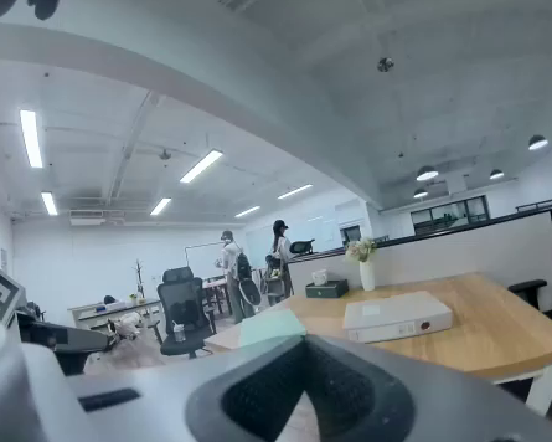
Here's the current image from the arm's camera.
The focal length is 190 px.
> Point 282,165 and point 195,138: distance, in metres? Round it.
The distance is about 2.19 metres.
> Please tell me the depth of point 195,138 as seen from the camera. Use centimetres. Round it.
346 centimetres or so.
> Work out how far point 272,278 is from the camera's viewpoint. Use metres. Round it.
Depth: 2.58 metres.
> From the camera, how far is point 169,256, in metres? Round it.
About 5.30 metres from the camera.
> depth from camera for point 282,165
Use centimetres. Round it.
It's about 480 centimetres away.
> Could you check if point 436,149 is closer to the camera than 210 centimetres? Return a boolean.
false
